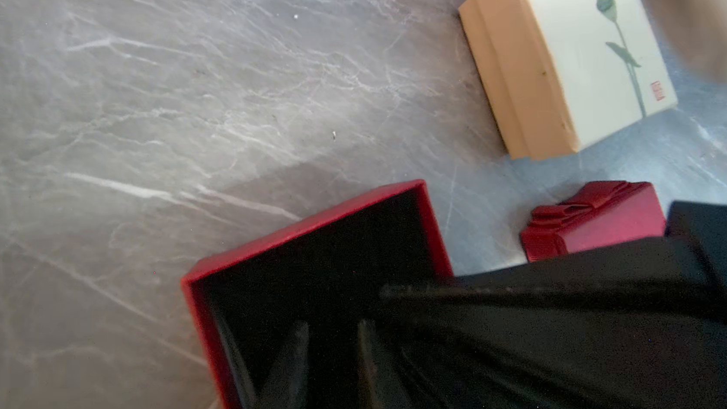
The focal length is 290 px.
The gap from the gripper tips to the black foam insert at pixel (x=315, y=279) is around 1.0 inches.
